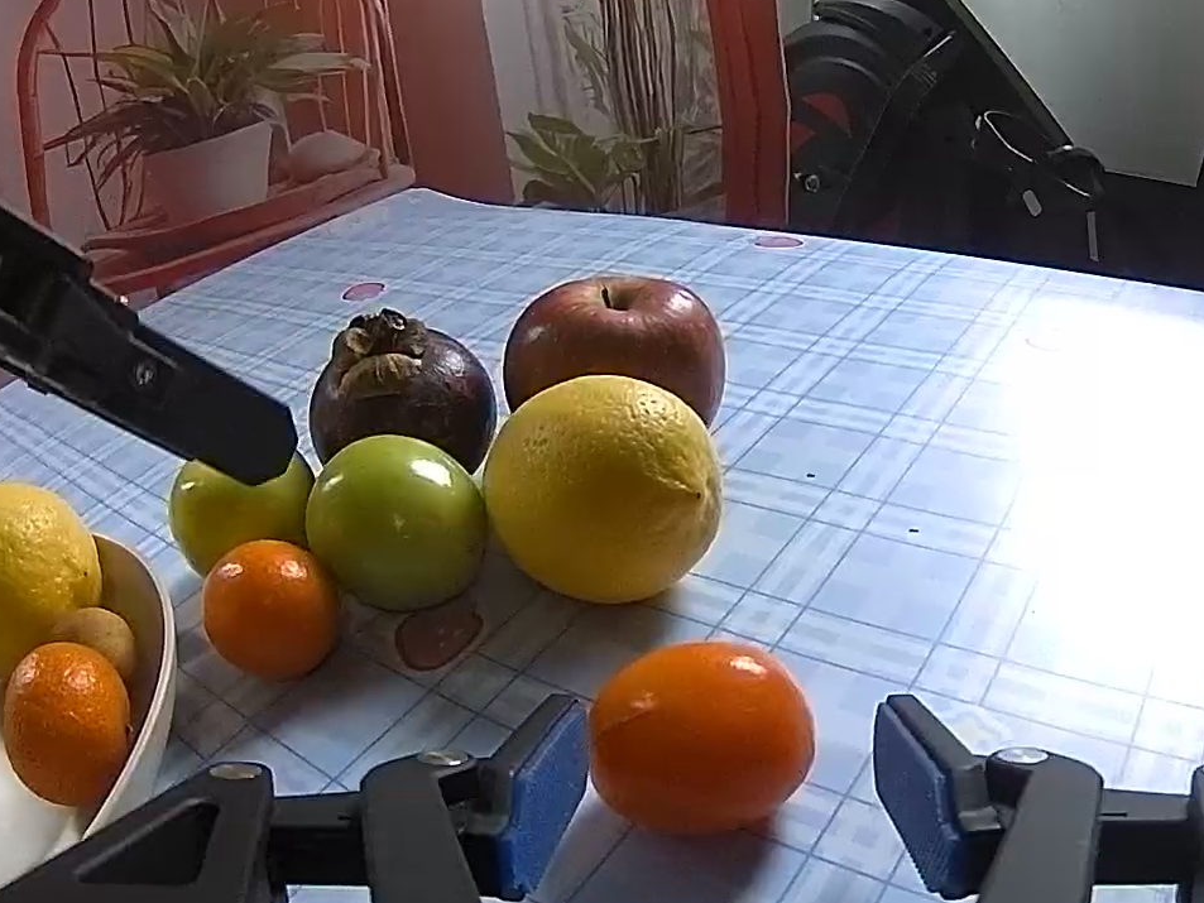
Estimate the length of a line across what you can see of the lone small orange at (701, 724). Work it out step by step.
True size ≈ 3.6 cm
Edge pixels: (698, 642), (706, 835)
Apparent size = √((706 - 698)² + (835 - 642)²) = 193 px
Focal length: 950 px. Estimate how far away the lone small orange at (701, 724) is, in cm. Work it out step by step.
Distance = focal length · true size / apparent size = 950 · 3.6 / 193 = 17.7 cm
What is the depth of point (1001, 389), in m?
0.320
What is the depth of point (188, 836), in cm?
7.6
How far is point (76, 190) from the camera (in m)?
0.757
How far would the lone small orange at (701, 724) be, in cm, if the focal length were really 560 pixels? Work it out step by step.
Distance = focal length · true size / apparent size = 560 · 3.6 / 193 = 10.4 cm
